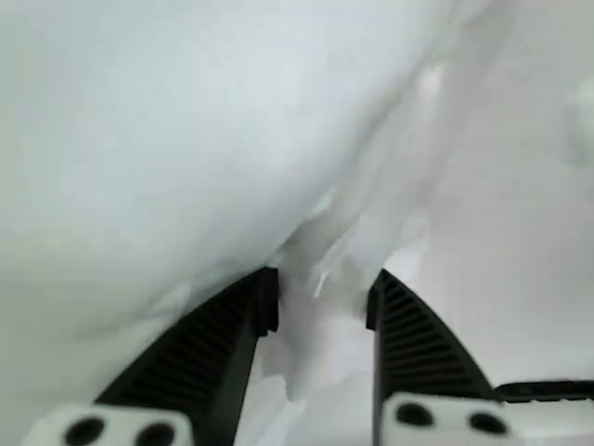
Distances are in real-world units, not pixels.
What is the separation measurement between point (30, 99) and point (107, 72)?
0.067ft

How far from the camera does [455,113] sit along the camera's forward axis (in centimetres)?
11.5

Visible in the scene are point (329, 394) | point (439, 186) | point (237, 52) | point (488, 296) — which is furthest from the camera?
point (329, 394)

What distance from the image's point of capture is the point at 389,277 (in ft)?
0.47

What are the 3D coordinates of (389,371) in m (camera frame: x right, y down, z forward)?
(0.022, 0.035, 0.099)

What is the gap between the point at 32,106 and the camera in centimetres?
10.2

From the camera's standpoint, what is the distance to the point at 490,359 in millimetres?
173

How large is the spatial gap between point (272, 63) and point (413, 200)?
6.3 cm

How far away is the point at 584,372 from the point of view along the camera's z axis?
0.609ft

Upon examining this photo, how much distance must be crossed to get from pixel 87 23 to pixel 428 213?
10.5cm

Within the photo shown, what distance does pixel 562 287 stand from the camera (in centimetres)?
15.5

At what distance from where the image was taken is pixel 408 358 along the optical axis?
103 millimetres

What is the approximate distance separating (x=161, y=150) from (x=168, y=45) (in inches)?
1.07

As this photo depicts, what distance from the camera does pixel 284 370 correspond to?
17.7 cm

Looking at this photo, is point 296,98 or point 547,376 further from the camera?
point 547,376

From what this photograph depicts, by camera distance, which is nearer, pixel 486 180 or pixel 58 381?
pixel 486 180

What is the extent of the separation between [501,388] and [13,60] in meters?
0.21

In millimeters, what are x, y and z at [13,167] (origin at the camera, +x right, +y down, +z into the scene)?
(-74, -14, 110)

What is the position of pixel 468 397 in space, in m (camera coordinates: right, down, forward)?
(0.037, 0.037, 0.090)

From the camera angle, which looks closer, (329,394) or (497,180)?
(497,180)

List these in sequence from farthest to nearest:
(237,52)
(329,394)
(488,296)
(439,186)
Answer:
1. (329,394)
2. (488,296)
3. (439,186)
4. (237,52)

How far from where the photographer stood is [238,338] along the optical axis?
112mm
